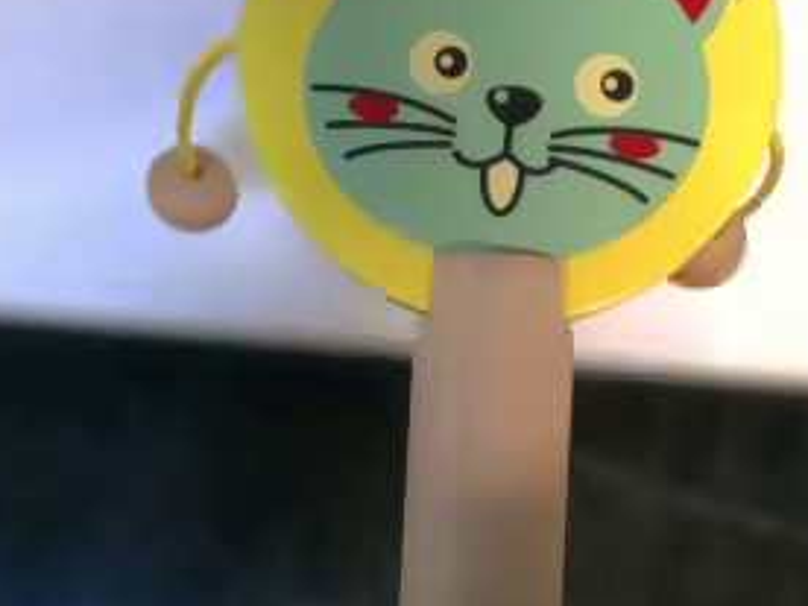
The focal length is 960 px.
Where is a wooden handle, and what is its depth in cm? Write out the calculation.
Location: (490, 414)
Endpoints: (401, 559), (562, 567)
Size in the image = sqrt((562 - 401)^2 + (567 - 559)^2) = 161 px
Real size ≈ 1.5 cm
Distance = focal length * real size / size in the image = 960 * 1.5 / 161 = 8.9 cm
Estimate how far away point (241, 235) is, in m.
0.155
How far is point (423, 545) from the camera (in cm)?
8.8
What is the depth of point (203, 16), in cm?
15.9
